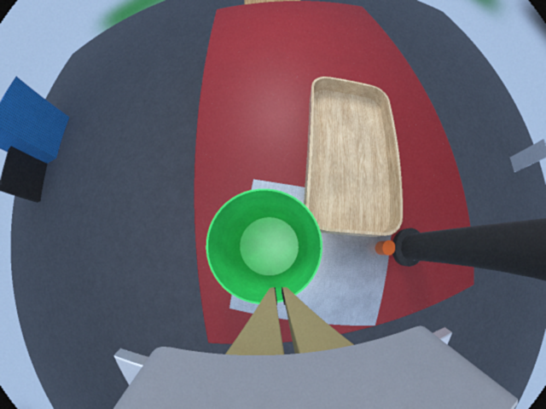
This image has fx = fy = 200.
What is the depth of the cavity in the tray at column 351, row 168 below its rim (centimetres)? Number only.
5
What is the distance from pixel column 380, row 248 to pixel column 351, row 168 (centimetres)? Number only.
19
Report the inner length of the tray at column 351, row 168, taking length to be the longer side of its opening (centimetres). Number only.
38
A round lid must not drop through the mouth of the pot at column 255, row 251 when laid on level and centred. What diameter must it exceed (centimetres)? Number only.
16
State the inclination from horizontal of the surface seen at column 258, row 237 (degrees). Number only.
0
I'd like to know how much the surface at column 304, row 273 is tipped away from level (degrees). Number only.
82
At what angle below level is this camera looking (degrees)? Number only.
78
